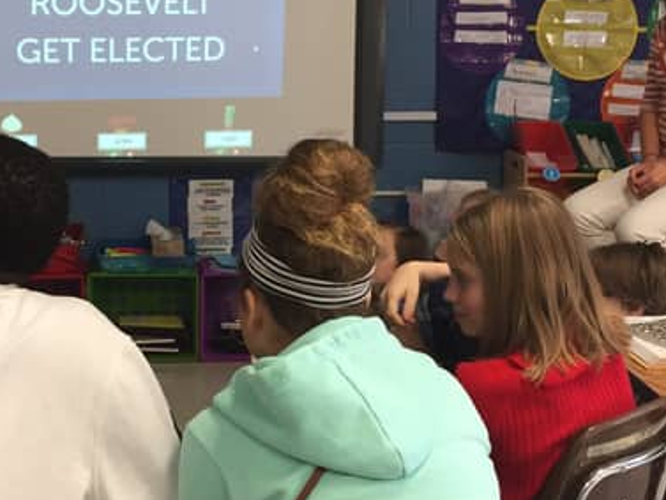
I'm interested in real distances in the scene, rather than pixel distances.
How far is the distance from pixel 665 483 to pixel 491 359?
30 centimetres

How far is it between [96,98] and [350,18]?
40.1 inches

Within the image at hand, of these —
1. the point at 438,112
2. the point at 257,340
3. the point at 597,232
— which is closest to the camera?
the point at 257,340

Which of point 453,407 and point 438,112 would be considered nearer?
point 453,407

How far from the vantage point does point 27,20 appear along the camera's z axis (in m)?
4.05

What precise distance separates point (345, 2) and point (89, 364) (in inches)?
128

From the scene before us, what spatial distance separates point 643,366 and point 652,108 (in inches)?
76.2

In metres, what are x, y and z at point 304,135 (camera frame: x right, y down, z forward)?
(-0.11, -0.45, 4.34)

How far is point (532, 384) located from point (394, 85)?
287cm

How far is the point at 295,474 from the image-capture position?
3.87 feet

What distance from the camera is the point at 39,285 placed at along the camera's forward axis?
4.20m

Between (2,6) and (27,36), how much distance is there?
0.46ft

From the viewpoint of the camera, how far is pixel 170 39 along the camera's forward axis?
13.7 feet

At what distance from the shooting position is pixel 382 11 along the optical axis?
428 centimetres

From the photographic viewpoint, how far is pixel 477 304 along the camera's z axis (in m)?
1.84

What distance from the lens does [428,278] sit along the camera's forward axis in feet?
8.04

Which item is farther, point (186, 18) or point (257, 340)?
point (186, 18)

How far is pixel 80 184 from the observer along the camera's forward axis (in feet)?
14.0

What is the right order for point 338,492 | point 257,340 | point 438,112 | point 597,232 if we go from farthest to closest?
1. point 438,112
2. point 597,232
3. point 257,340
4. point 338,492

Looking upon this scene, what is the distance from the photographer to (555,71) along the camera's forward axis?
4.47 m

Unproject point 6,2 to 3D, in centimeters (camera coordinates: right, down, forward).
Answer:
(-121, -92, 402)

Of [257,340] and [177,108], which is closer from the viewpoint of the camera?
[257,340]

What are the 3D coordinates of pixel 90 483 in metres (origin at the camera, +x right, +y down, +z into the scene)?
(-0.27, 0.26, 1.24)
